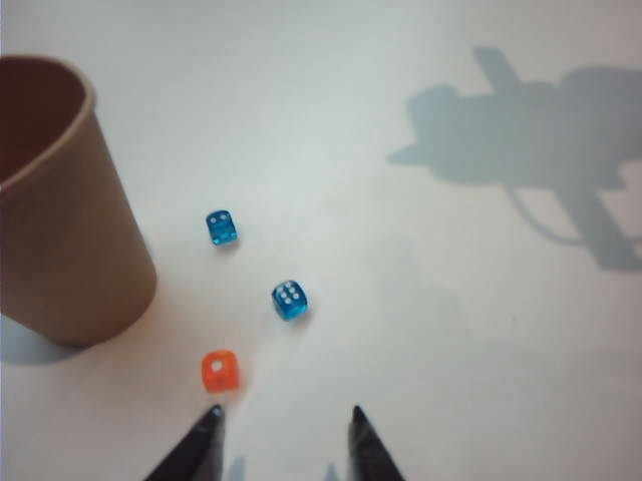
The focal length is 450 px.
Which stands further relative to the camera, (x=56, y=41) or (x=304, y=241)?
(x=56, y=41)

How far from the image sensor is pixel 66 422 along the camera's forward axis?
170mm

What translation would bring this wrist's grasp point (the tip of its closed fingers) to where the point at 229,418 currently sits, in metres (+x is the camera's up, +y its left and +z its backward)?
(-0.027, 0.028, -0.074)

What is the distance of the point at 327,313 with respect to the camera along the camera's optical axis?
0.635 ft

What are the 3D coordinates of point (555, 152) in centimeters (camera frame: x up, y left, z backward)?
(4.8, -12.2, -24.8)

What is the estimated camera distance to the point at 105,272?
0.536ft

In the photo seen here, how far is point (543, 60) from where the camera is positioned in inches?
11.89

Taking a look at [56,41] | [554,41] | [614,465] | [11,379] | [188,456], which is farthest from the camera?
[56,41]

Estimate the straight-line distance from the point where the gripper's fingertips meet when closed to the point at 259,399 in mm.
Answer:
82

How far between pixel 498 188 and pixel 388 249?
69 mm

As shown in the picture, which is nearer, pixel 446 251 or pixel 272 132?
pixel 446 251

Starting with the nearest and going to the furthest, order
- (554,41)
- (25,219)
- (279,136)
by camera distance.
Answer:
(25,219), (279,136), (554,41)

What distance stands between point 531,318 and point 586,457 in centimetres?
5.4

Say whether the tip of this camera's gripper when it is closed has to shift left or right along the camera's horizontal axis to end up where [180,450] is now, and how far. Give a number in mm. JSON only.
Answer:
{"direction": "left", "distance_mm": 17}

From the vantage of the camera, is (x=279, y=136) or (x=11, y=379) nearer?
(x=11, y=379)

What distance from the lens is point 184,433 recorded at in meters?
0.166

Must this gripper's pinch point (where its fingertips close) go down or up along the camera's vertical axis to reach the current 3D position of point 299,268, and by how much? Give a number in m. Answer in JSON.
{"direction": "up", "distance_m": 0.026}

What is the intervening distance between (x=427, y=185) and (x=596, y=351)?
0.349ft

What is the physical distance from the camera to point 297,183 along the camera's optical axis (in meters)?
0.242

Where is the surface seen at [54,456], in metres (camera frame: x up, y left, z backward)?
(-0.077, 0.098, -0.162)

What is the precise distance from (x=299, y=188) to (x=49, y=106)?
11.5cm

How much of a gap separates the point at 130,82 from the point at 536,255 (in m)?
0.270

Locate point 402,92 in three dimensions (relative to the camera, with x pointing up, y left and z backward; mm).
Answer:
(94, -46, -287)

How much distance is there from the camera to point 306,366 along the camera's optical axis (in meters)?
0.180

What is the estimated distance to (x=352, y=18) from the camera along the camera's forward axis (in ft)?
1.137

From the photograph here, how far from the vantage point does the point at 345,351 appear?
0.601ft

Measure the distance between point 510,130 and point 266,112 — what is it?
14.4 cm
